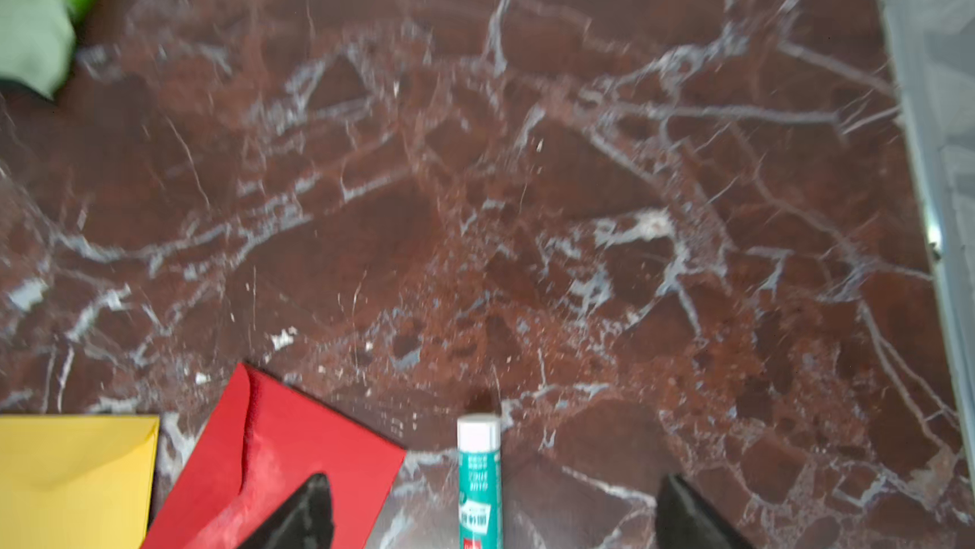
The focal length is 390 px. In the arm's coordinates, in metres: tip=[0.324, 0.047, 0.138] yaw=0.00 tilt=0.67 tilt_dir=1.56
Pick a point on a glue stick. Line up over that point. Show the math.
Glue stick: at (480, 511)
Going straight down, the gripper lands at: (490, 414)
Gap right in the picture ≈ -0.005 m
Gap up in the picture ≈ -0.044 m
Picture right, in the arm's axes = (cos(yaw), sin(yaw)) = (cos(0.00), sin(0.00)) = (1.000, 0.000)
Picture up, in the arm's axes = (-sin(yaw), cos(yaw)) = (0.000, 1.000)
Move = gap right × picture right + gap up × picture up = -0.005 × (1.000, 0.000) + (-0.044) × (0.000, 1.000) = (-0.005, -0.044) m
Target = tip + move = (0.324, 0.047) + (-0.005, -0.044) = (0.319, 0.003) m
Length of the move = √((-0.005)² + (-0.044)²) = 0.044 m
Lined up to begin with (within 0.02 m)? 0.044 ≥ 0.02, so no
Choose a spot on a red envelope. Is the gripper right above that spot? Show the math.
Red envelope: at (288, 434)
Going straight down, the gripper lands at: (490, 414)
Gap right in the picture ≈ -0.115 m
Gap up in the picture ≈ -0.012 m
Picture right, in the arm's axes = (cos(yaw), sin(yaw)) = (cos(0.00), sin(0.00)) = (1.000, 0.000)
Picture up, in the arm's axes = (-sin(yaw), cos(yaw)) = (0.000, 1.000)
Move = gap right × picture right + gap up × picture up = -0.115 × (1.000, 0.000) + (-0.012) × (0.000, 1.000) = (-0.115, -0.012) m
Target = tip + move = (0.324, 0.047) + (-0.115, -0.012) = (0.209, 0.035) m
Length of the move = √((-0.115)² + (-0.012)²) = 0.116 m
Lined up (within 0.02 m)? 0.116 ≥ 0.02, so no
